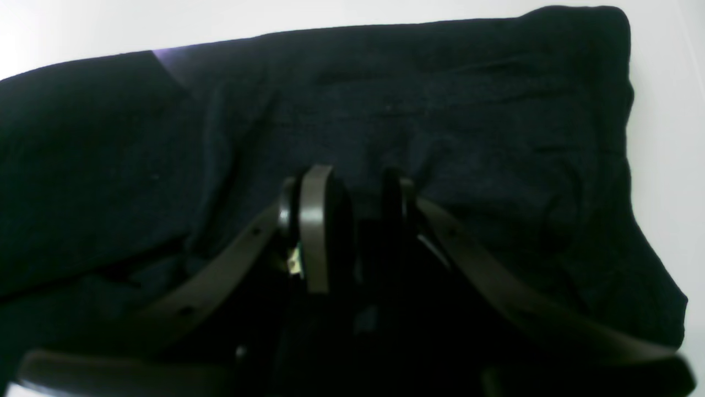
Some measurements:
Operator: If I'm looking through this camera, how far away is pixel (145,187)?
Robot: Approx. 149 millimetres
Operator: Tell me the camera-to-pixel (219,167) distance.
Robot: Approx. 146 millimetres
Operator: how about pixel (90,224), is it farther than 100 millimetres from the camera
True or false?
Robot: True
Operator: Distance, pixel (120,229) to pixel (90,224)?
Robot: Approx. 15 millimetres
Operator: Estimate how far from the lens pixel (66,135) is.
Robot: Approx. 149 millimetres
